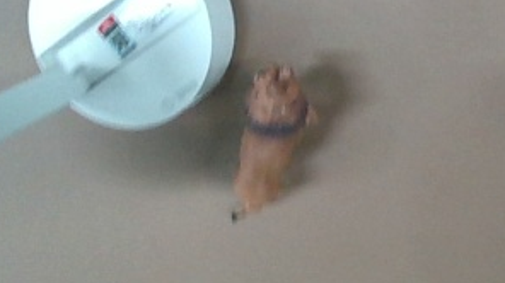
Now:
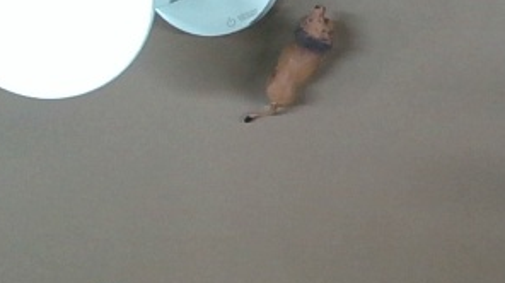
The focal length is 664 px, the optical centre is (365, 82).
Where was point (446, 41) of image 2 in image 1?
[486, 65]
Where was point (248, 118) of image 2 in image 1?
[234, 215]
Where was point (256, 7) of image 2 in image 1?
[195, 76]
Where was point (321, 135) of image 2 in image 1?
[337, 221]
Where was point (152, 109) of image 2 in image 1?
[121, 217]
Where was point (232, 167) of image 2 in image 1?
[235, 276]
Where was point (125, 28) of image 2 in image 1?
out of view
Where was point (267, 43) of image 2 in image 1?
[236, 111]
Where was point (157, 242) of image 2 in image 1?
out of view
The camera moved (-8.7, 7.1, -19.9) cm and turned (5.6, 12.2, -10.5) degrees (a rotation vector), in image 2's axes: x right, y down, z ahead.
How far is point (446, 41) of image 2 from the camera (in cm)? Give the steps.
Match in image 1: (486, 65)
Lens distortion: small
With the camera's turn undone = (486, 65) rotated by (-5.6, -12.2, 10.5) degrees = (339, 139)
Disparity in x = 339 - 446 = -107 px
Pixels from centre = 339 - 365 = -26 px
Depth = (focal length * move right - pixels from centre * move ahead) / disparity = (664 * (-8.7) - (-26) * (-19.9)) / (-107) = (-5776.8 - 517.4) / (-107) = -6294.2 / (-107) = 58.8 cm
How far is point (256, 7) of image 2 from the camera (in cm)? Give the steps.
Match in image 1: (195, 76)
Lens distortion: small
With the camera's turn undone = (195, 76) rotated by (-5.6, -12.2, 10.5) degrees = (32, 96)
Disparity in x = 32 - 256 = -224 px
Pixels from centre = 32 - 365 = -333 px
Depth = (focal length * move right - pixels from centre * move ahead) / disparity = (664 * (-8.7) - (-333) * (-19.9)) / (-224) = (-5776.8 - 6626.7) / (-224) = -12403.5 / (-224) = 55.4 cm
